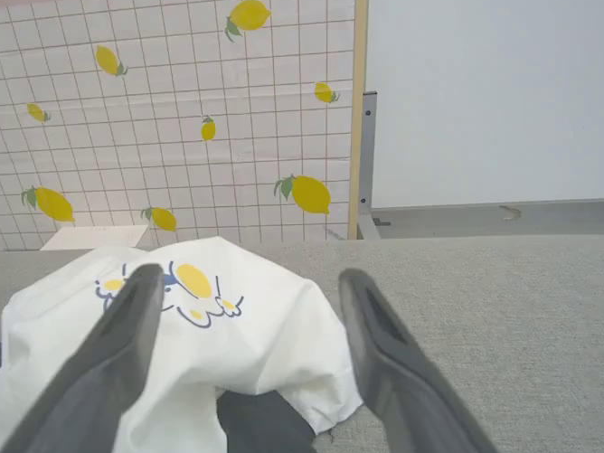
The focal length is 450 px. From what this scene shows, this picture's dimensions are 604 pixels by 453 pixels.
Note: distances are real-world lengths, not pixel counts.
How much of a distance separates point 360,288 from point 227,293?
142 millimetres

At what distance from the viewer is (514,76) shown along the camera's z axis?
1.032 metres

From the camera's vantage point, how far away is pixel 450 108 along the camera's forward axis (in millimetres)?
1062

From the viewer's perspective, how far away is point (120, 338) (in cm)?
7.8

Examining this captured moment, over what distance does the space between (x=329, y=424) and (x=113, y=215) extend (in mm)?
864

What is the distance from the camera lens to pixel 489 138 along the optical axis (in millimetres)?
1098

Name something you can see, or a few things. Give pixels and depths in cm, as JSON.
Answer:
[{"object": "garment", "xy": [238, 338], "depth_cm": 21.6}]

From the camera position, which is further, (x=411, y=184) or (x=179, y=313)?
(x=411, y=184)

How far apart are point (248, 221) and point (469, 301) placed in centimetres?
67.7

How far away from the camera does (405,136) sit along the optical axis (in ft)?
3.578

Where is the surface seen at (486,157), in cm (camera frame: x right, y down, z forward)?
(42.4, -15.9, 112.0)

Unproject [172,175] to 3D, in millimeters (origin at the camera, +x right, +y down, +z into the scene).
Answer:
(-279, -109, 939)

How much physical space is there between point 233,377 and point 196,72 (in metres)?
0.750

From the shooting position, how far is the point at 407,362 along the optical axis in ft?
0.272

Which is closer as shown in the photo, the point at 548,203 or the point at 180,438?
the point at 180,438

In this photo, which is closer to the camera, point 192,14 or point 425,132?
point 192,14

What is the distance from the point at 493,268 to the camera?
417 millimetres

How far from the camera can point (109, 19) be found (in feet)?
2.608
